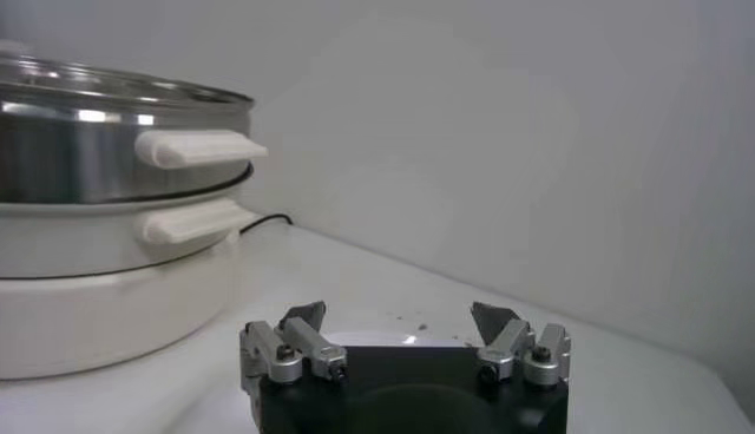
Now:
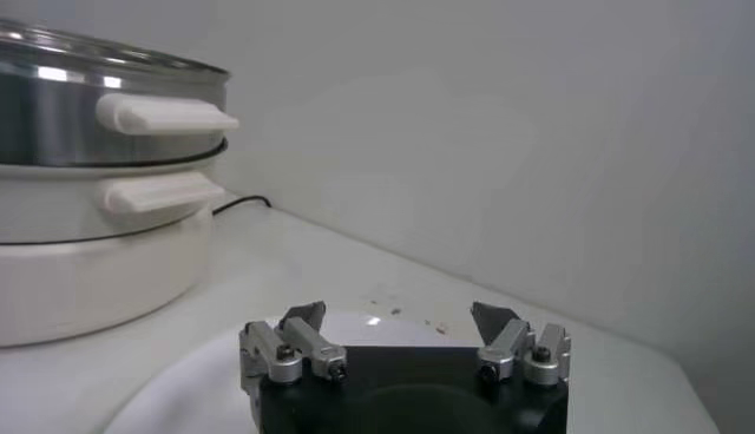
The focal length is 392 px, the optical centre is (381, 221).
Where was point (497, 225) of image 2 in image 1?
[522, 236]
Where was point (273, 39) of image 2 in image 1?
[291, 60]
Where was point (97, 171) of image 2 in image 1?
[134, 205]
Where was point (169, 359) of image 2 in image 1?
[205, 384]
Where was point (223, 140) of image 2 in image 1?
[249, 165]
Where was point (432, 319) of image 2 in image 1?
[460, 333]
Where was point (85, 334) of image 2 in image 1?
[124, 361]
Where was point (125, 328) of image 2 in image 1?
[162, 354]
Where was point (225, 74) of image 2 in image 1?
[250, 102]
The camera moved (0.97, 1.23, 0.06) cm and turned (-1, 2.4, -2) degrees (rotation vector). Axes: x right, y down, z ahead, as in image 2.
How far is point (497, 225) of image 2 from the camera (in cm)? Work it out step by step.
Match in image 1: (522, 236)
Lens distortion: small
Corrected for the turn = (522, 236) rotated by (1, -2.4, 2) degrees = (503, 234)
Shift in y = 234 - 225 = 9 px, too small to triangulate
Depth by eye ≈ 54.8 cm
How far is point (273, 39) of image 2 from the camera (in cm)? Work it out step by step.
Match in image 1: (291, 60)
Lens distortion: small
Corrected for the turn = (291, 60) rotated by (1, -2.4, 2) degrees = (279, 47)
Shift in y = 47 - 39 = 8 px, too small to triangulate
Depth by eye ≈ 60.6 cm
